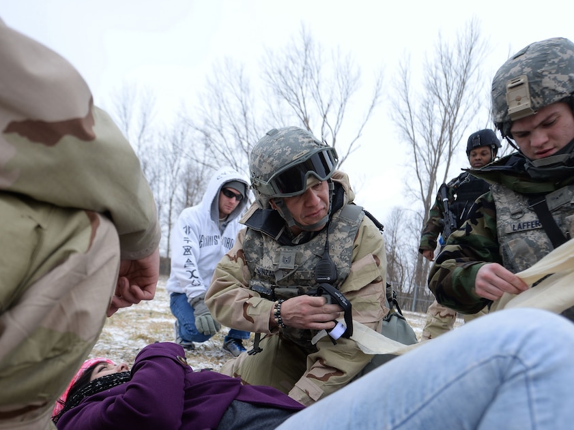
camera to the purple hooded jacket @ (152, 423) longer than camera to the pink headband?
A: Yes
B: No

B

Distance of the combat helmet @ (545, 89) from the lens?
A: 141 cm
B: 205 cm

A

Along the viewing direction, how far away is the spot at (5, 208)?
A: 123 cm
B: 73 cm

B

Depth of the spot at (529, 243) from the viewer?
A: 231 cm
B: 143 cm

B

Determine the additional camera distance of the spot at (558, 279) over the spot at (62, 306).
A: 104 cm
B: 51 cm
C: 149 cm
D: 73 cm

B

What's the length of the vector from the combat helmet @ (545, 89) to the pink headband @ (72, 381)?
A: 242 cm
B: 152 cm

B

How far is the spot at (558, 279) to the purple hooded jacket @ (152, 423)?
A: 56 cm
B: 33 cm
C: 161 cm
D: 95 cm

D

